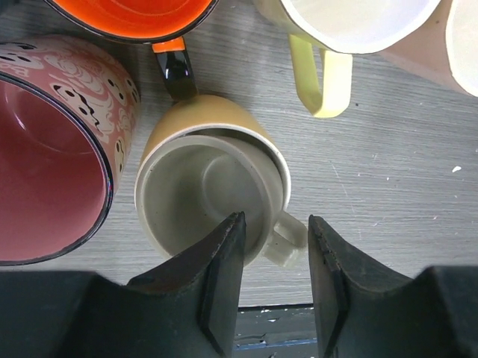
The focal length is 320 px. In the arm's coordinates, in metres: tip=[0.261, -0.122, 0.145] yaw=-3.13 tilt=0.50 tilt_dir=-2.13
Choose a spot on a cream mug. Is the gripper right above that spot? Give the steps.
Cream mug: at (213, 171)
Spot straight below the gripper: (275, 219)
Offset right in the image ≈ -0.022 m
Offset up in the image ≈ 0.004 m
Image right, in the arm's axes = (cos(yaw), sin(yaw)) = (cos(-3.13), sin(-3.13)) = (-1.000, -0.012)
Image up, in the arm's axes = (-sin(yaw), cos(yaw)) = (0.012, -1.000)
Move = offset right × image right + offset up × image up = -0.022 × (-1.000, -0.012) + 0.004 × (0.012, -1.000) = (0.022, -0.004) m
New position = tip + move = (0.261, -0.122) + (0.022, -0.004) = (0.283, -0.126) m
Length of the move = √(0.022² + (-0.004)²) = 0.022 m
Lined up (within 0.02 m)? 0.022 ≥ 0.02, so no
